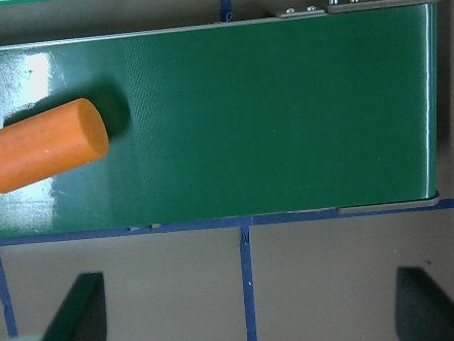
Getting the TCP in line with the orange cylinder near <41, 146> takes 13.5cm to the left and 1.0cm up.
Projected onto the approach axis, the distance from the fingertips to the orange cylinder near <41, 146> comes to 18.5cm.
